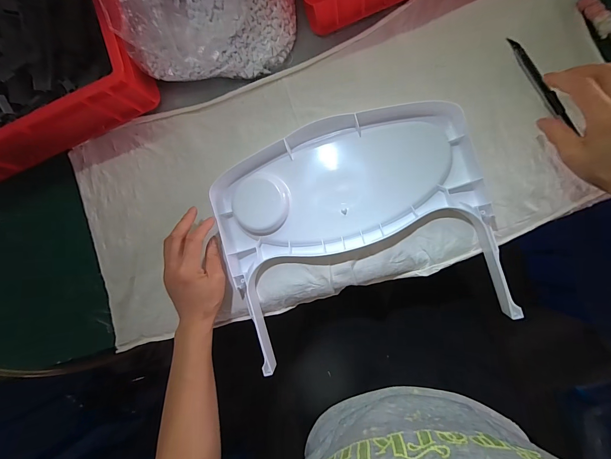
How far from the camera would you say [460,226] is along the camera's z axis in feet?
1.248

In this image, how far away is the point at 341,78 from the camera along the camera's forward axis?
41.0cm

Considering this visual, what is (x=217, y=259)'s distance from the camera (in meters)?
0.392

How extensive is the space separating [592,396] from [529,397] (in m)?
0.154

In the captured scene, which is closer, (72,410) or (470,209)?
(470,209)

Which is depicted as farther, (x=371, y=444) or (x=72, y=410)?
(x=72, y=410)

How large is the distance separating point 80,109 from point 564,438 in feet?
4.479

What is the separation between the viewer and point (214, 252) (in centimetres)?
39.4

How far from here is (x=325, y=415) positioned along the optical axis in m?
0.411

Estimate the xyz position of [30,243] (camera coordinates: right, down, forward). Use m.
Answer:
(-0.531, 0.028, 0.585)

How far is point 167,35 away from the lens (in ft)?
1.188

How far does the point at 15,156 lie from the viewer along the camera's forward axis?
0.439 metres

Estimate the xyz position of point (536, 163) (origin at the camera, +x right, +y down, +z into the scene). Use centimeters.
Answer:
(27.7, -7.9, 36.2)

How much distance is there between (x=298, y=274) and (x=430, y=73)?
0.312m

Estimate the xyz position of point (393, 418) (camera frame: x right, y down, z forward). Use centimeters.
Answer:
(9.2, 19.8, 31.8)

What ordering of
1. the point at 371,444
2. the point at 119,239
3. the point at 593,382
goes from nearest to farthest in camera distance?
the point at 371,444
the point at 119,239
the point at 593,382

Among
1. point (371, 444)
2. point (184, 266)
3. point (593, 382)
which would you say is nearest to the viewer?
point (371, 444)

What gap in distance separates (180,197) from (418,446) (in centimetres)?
40.1

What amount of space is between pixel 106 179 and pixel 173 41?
23.2cm

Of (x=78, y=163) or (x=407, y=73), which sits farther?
(x=78, y=163)

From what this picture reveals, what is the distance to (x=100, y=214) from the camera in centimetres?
45.9

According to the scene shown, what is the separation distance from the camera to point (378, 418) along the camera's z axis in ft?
1.039

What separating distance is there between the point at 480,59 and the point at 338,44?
180mm
